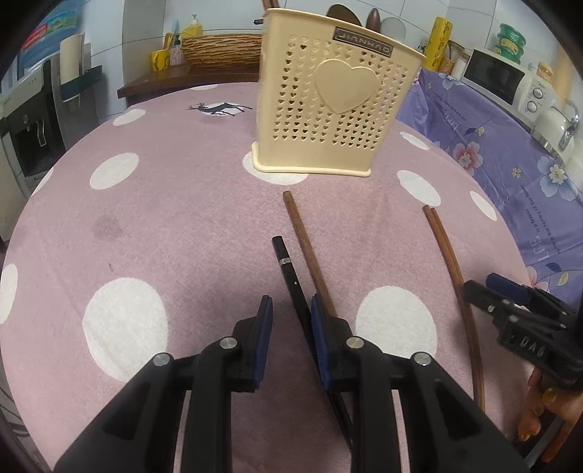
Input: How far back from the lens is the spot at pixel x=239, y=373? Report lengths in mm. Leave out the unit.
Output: 62
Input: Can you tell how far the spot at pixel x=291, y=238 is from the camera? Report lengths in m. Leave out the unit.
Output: 0.165
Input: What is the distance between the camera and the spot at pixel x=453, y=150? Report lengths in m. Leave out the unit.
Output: 0.634
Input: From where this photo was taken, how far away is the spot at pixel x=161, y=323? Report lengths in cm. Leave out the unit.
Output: 11.0
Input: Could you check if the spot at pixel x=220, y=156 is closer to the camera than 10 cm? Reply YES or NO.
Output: NO
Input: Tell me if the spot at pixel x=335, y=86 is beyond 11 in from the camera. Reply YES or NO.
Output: NO
